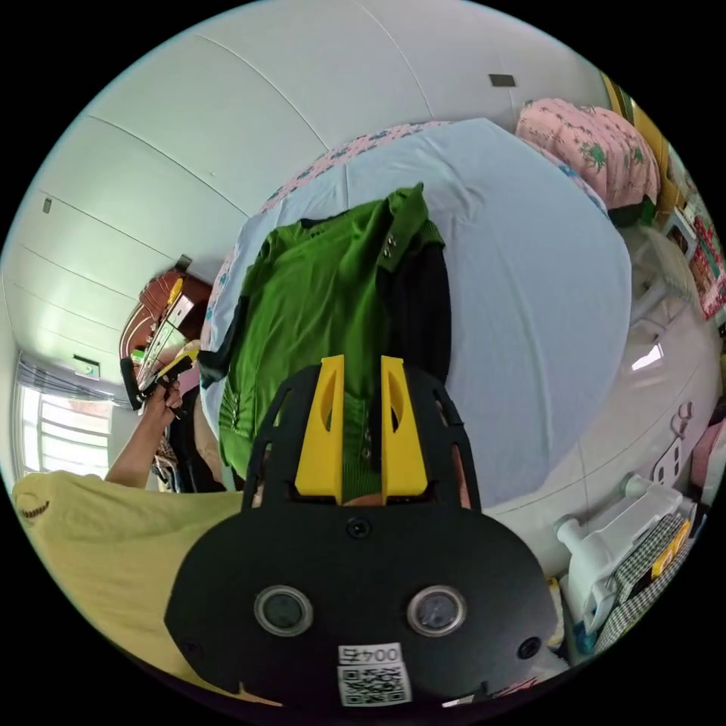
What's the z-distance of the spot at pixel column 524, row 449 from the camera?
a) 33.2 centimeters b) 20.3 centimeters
b) 20.3 centimeters
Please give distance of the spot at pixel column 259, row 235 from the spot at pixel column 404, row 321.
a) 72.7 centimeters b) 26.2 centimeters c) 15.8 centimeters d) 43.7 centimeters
a) 72.7 centimeters
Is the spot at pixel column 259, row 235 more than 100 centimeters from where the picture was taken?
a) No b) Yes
a) No
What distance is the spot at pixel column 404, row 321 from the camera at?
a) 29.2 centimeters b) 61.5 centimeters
a) 29.2 centimeters
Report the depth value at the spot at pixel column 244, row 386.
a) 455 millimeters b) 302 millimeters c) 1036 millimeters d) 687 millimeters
a) 455 millimeters
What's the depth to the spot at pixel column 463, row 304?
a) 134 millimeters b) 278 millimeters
b) 278 millimeters
